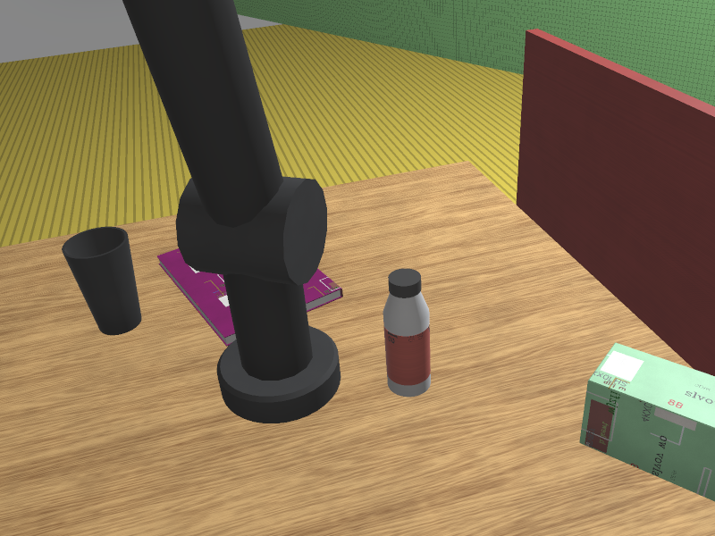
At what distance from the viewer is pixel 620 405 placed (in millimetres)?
568

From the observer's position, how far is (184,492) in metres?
0.601

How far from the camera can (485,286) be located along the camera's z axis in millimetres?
834

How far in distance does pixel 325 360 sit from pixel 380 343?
9.2 centimetres

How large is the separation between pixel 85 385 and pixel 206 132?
0.363 m

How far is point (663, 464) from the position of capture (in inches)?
22.37

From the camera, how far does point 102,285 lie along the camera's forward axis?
0.760 meters

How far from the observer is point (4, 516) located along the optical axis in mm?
593

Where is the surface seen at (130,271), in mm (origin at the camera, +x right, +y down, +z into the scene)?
(-255, 4, 783)

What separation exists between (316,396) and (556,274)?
35.4 centimetres

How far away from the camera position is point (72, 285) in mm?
904

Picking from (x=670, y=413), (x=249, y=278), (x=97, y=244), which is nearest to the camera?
(x=670, y=413)

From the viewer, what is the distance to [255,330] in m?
0.633

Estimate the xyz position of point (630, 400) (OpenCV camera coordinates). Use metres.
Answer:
(0.220, 0.107, 0.559)

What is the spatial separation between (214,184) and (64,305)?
42.8cm

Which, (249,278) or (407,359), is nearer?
(249,278)

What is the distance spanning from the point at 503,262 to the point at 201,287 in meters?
0.378

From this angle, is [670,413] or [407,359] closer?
[670,413]

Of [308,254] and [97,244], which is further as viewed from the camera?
[97,244]

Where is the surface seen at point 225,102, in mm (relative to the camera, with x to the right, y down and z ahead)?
(-94, -118, 493)

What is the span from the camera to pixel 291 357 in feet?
2.152

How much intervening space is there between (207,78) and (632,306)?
2.267ft

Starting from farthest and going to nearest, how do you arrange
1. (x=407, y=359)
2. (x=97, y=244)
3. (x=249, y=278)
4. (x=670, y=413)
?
(x=97, y=244), (x=407, y=359), (x=249, y=278), (x=670, y=413)
